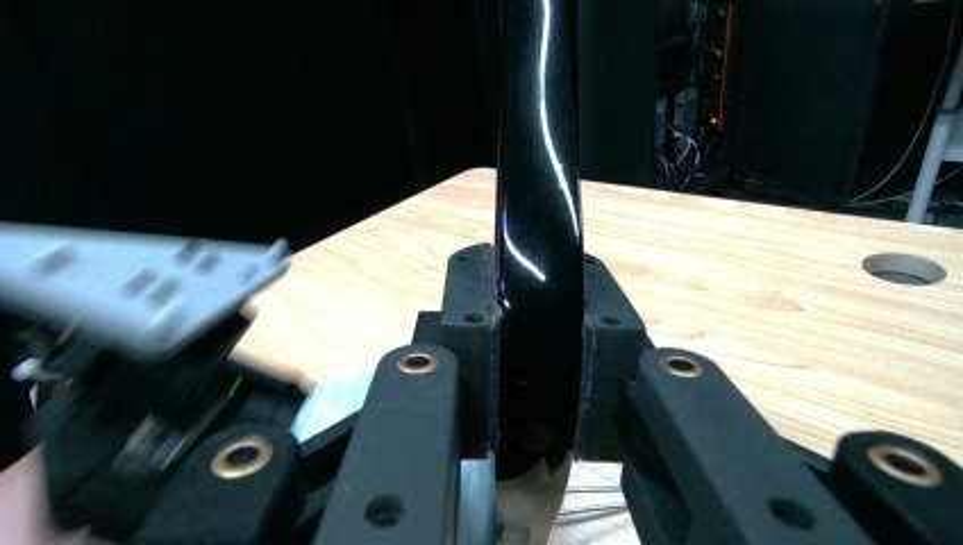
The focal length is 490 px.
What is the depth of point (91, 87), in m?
0.815
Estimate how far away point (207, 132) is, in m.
0.946
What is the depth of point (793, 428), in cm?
27.1
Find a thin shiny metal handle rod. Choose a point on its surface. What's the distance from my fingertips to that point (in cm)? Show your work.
Where the fingertips would meet: at (519, 310), depth ≈ 11.2 cm
Thin shiny metal handle rod: at (539, 207), depth ≈ 8.1 cm
Forward = object depth - fingertip depth = 8.1 - 11.2 = -3.1 cm
Right of the fingertips ≈ 0.1 cm
Down from the fingertips ≈ -1.9 cm
Distance = √(forward² + right² + down²) = √((-3.1)² + 0.1² + (-1.9)²) = 3.6 cm
